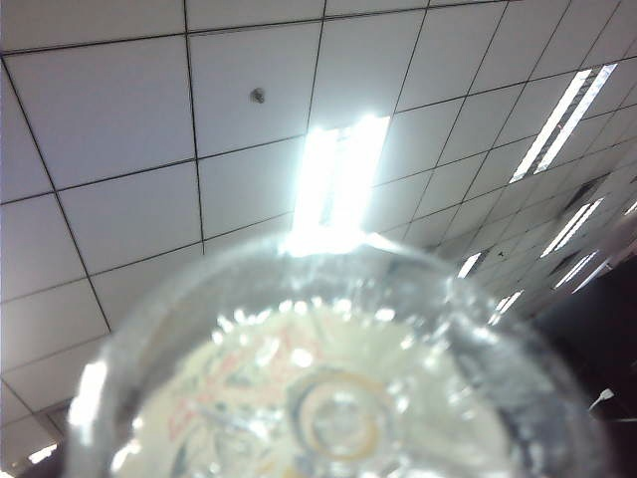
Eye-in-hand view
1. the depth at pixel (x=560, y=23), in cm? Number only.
269.9
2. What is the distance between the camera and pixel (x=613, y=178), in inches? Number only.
200.0
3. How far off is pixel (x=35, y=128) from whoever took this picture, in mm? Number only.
1611
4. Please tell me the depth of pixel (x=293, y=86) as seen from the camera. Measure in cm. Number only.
203.7
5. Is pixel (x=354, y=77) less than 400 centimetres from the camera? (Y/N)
Y
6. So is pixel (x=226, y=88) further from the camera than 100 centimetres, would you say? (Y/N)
Y
